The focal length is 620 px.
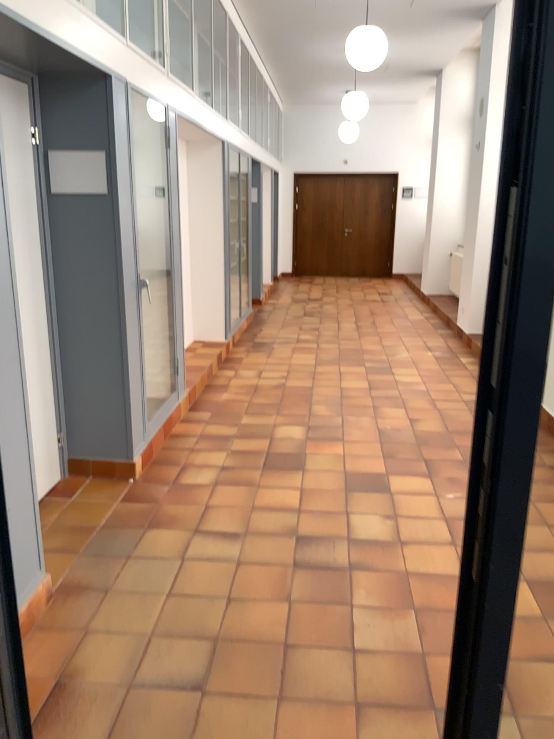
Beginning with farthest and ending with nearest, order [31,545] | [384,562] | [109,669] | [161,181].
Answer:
[161,181], [384,562], [109,669], [31,545]

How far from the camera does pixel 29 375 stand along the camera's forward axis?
8.69 feet

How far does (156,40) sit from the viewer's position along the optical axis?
432 centimetres

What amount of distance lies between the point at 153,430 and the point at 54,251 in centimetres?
147

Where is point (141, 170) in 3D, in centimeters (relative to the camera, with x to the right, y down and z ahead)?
(-87, -124, 399)

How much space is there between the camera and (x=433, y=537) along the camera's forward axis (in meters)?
2.99

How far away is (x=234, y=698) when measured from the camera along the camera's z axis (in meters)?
2.00

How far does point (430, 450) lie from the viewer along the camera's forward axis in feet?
13.3

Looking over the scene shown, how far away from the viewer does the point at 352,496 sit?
3.40 meters

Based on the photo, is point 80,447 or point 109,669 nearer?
point 109,669

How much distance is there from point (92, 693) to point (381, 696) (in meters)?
0.94

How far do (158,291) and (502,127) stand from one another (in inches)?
144

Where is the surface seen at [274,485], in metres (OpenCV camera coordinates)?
(-0.01, 0.71, 3.52)

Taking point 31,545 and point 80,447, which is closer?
point 31,545

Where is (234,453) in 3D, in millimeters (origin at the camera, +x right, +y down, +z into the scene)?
(-271, 590, 3967)

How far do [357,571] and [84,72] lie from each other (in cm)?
262

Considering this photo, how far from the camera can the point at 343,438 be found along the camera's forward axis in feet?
13.9

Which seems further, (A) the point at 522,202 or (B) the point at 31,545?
(B) the point at 31,545

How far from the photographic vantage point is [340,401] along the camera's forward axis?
4.99m

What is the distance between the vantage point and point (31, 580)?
65.4 inches

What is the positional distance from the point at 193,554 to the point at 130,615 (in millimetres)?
478

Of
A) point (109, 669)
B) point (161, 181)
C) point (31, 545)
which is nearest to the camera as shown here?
point (31, 545)

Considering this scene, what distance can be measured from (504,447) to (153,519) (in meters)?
2.42
